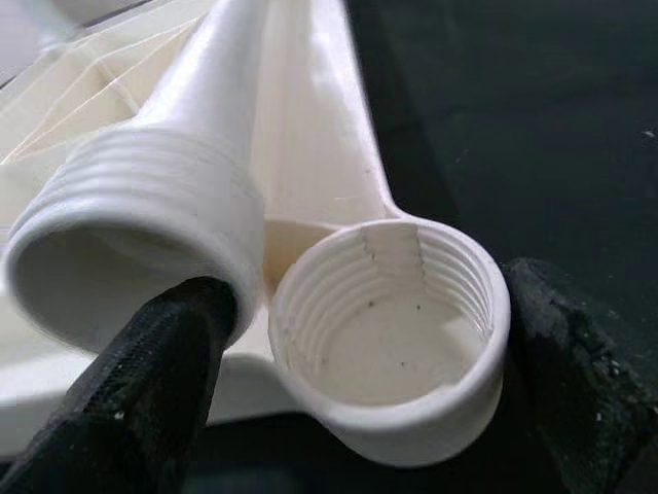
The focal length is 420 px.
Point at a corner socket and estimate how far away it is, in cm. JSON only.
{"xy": [396, 329], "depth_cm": 12.3}
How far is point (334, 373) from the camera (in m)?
0.115
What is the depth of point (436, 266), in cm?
10.9
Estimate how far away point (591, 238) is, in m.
0.148
